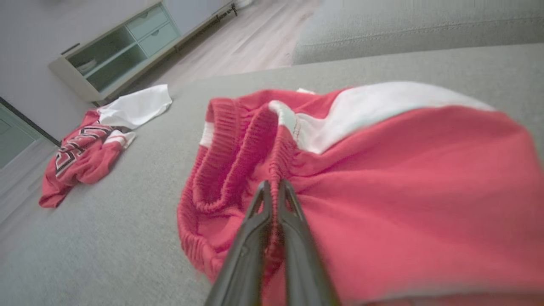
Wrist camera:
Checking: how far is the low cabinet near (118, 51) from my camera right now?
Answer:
66.9 inches.
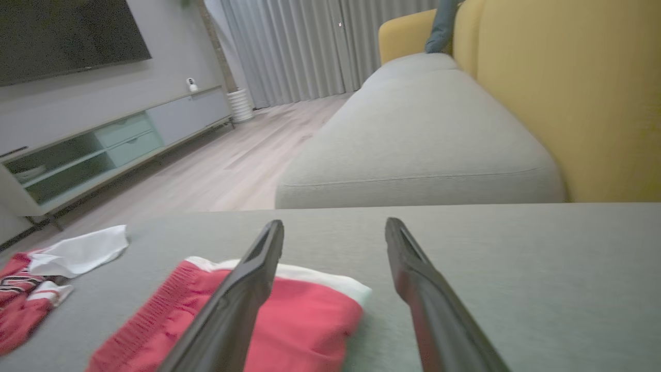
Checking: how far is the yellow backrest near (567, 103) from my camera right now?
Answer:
16.7 inches.
